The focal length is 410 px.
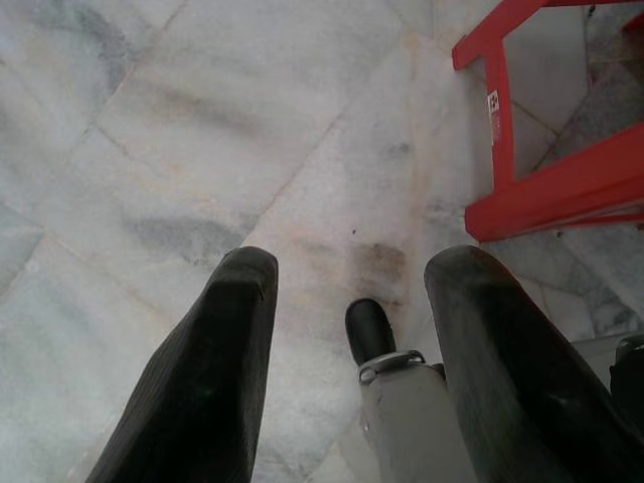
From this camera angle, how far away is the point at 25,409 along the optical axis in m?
0.656

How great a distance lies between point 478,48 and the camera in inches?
23.03

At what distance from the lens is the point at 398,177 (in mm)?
662

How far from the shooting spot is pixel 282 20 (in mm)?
666

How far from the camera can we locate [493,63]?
55.0 cm

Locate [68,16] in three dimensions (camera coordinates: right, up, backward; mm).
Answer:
(-426, 373, -668)

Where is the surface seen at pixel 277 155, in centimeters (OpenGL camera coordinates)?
(-7.9, 14.0, -66.2)

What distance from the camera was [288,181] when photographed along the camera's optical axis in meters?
0.661

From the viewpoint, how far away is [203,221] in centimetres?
66.0

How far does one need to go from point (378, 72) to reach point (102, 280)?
565 millimetres

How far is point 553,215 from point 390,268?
261 millimetres

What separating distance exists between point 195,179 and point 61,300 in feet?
0.966

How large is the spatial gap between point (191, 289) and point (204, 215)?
0.121 m

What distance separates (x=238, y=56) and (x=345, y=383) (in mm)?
562

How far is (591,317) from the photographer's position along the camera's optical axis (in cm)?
66.4

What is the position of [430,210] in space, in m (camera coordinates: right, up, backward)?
(0.170, 0.049, -0.661)

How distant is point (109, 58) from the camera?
66.6 cm

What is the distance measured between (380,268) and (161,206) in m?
0.371
